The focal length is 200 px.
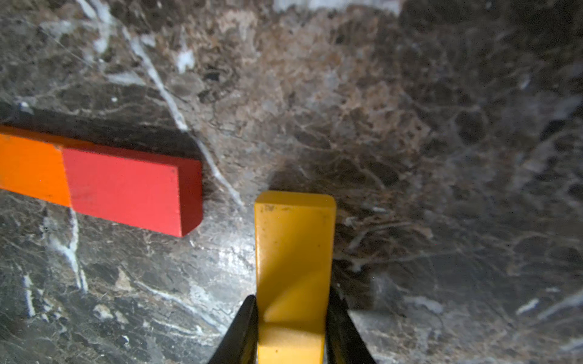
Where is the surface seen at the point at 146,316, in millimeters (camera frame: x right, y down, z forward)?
(-90, 77, 129)

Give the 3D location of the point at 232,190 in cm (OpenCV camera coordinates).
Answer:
(-2.6, 0.2, 9.3)

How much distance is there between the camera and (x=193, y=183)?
0.09m

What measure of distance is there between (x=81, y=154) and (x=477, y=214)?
16.1cm

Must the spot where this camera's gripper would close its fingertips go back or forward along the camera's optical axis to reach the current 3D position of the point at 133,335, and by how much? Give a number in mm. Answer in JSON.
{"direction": "forward", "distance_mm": 42}

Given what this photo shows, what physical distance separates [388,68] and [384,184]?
0.04 meters

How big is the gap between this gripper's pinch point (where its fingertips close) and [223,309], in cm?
4.2

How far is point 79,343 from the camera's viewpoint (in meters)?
0.15

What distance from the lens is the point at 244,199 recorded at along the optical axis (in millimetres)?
93

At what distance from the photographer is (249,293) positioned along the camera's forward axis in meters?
0.11

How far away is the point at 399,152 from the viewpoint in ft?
0.25

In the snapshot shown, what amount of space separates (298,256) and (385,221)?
37 millimetres

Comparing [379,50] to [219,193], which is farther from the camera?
[219,193]

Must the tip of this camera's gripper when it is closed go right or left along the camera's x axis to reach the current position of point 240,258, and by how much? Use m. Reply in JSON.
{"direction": "left", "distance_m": 0.025}

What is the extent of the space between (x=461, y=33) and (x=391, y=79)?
2.2cm

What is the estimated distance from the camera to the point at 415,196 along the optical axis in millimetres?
77

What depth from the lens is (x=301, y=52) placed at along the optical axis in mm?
74

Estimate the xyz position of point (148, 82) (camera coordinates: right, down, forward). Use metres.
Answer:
(-0.062, -0.043, 0.090)

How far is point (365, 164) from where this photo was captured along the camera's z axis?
7.8 centimetres

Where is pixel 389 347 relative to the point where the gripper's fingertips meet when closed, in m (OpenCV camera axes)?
(0.047, 0.020, 0.001)

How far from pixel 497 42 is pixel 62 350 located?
1.013ft

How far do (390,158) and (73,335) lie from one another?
0.24 m

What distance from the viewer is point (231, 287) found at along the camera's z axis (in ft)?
0.35

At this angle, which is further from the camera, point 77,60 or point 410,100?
point 77,60
